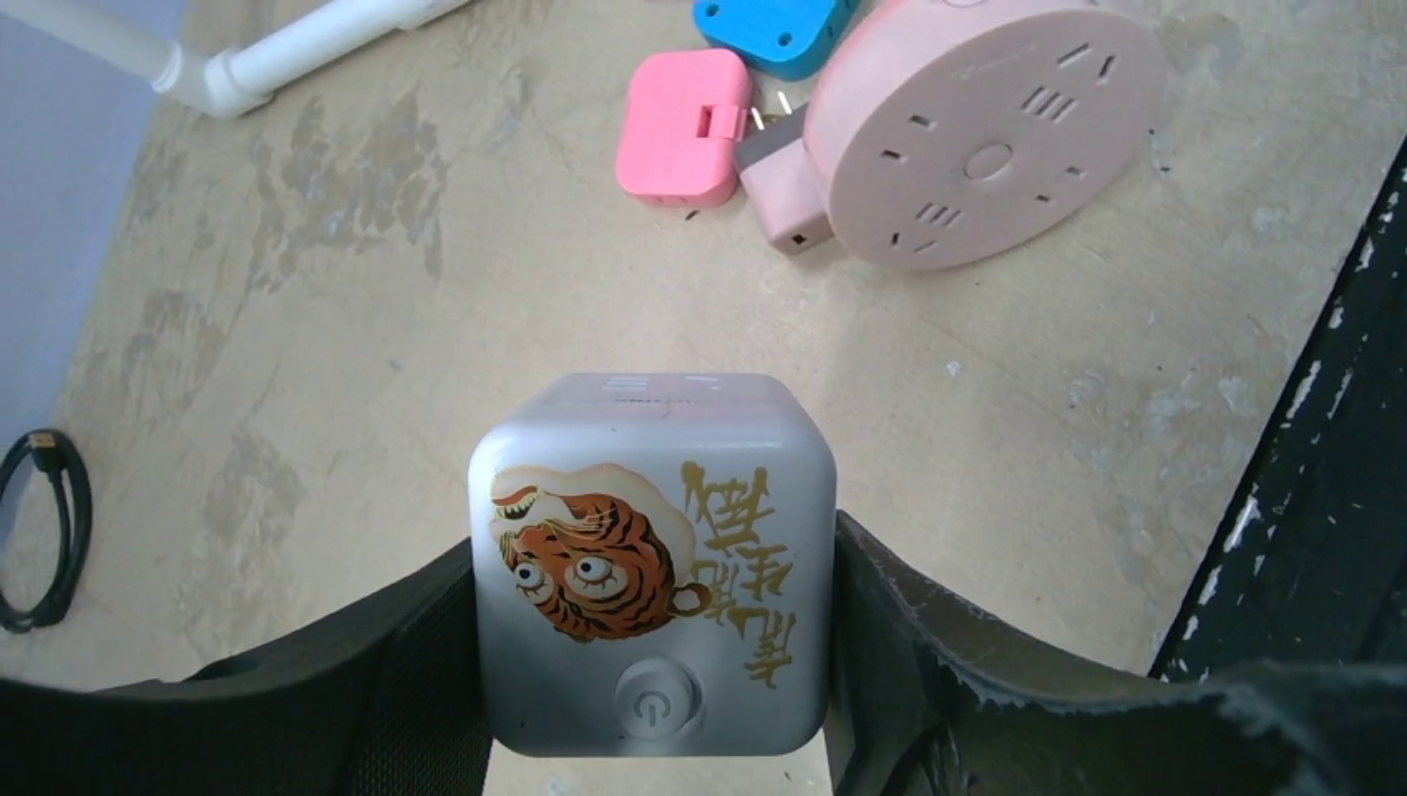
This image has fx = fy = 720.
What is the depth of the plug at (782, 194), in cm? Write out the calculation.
Physical size: about 4.9 cm
Edges: (769, 127), (794, 252)
Apparent size = sqrt((794 - 769)^2 + (252 - 127)^2) = 127 px
Depth = focal length * physical size / apparent size = 720 * 4.9 / 127 = 27.8 cm
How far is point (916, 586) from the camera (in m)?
0.10
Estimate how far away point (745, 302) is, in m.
0.30
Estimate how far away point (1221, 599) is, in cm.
22.2
